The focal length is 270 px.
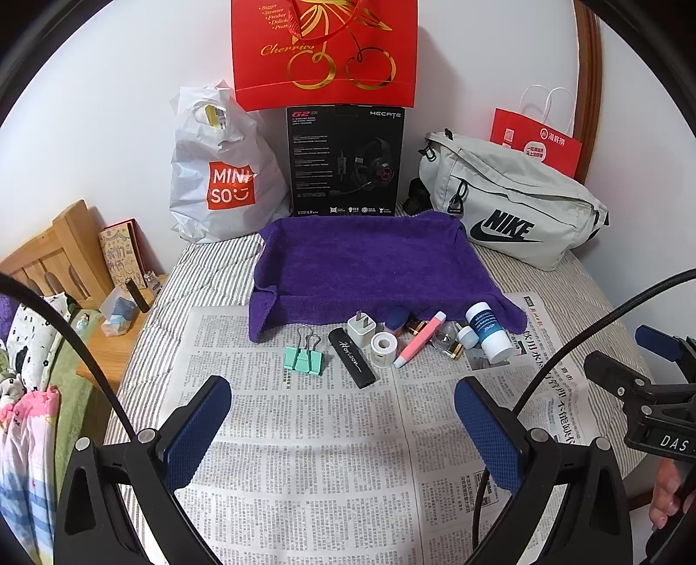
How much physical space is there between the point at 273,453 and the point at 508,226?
49.7 cm

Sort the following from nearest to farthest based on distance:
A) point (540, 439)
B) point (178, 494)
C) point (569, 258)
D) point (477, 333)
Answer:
point (540, 439), point (178, 494), point (477, 333), point (569, 258)

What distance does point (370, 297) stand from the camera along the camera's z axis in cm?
31.8

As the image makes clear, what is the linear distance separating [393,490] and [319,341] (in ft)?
0.624

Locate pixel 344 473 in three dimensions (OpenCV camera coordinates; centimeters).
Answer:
(0.0, 15.6, 20.6)

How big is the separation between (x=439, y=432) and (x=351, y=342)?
141 mm

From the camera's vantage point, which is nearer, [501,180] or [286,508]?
[286,508]

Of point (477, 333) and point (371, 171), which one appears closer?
point (477, 333)

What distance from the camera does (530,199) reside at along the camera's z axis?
1.237 feet

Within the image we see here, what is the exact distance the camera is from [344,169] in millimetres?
459

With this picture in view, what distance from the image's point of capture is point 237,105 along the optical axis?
0.302m

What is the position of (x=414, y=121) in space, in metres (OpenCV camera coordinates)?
(0.154, -0.395, 0.471)

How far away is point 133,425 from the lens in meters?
0.222

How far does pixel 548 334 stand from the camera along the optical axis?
311mm

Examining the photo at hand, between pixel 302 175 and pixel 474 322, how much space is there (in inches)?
15.44

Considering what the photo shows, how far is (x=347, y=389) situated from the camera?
0.274 metres

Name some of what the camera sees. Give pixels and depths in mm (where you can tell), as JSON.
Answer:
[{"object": "white charger", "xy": [360, 330], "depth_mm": 298}, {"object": "pink pen", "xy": [419, 339], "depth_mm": 296}, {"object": "Miniso bag", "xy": [222, 173], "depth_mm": 378}, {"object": "black stick", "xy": [351, 358], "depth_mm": 290}, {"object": "wooden bedside stand", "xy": [108, 352]}, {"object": "purple towel", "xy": [370, 265], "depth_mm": 415}]

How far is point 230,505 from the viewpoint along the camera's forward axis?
17.8 centimetres
